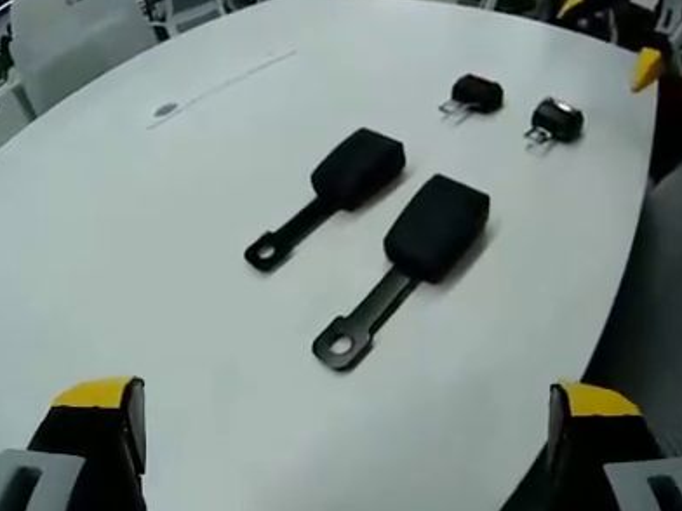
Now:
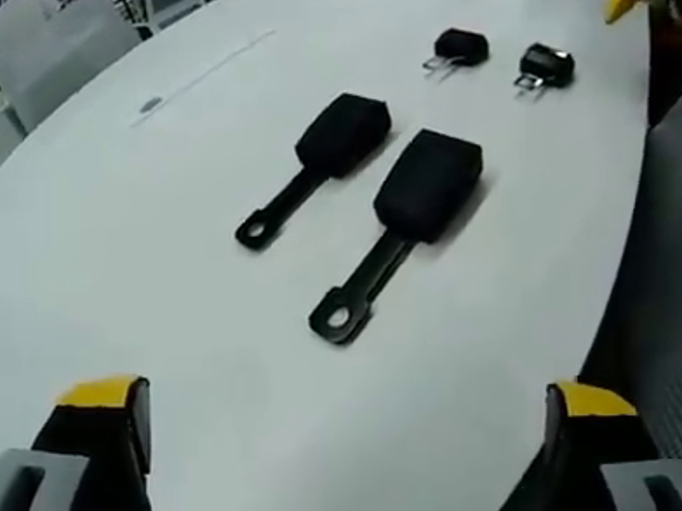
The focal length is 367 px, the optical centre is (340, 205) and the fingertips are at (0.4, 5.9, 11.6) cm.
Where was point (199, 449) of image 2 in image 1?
[191, 454]
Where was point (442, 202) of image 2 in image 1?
[448, 246]
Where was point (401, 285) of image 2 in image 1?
[402, 321]
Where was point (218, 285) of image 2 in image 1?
[222, 302]
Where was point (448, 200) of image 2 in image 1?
[454, 244]
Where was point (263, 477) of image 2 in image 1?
[255, 488]
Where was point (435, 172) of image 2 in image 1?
[445, 217]
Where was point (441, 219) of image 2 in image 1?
[445, 262]
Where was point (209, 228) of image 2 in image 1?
[217, 244]
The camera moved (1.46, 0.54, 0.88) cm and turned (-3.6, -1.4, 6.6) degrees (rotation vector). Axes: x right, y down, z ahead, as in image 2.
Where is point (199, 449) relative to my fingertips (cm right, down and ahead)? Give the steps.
In image 1: (191, 454)
Lens distortion: too large to triangulate
Depth by eye ≈ 16.0 cm
Right of the camera ≈ -7.8 cm
Down from the camera ≈ 13.6 cm
Offset = (right, down, depth) - fingertips = (-7.8, 13.6, 16.0) - (0.4, 5.9, 11.6) = (-8.2, 7.7, 4.4) cm
Between the fingers? no
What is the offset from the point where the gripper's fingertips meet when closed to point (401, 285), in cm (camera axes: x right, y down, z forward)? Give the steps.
In image 1: (402, 321)
Lens distortion: too large to triangulate
Depth by eye ≈ 20.4 cm
Right of the camera ≈ 3.5 cm
Down from the camera ≈ 4.6 cm
Offset = (right, down, depth) - fingertips = (3.5, 4.6, 20.4) - (0.4, 5.9, 11.6) = (3.1, -1.3, 8.8) cm
Between the fingers? no
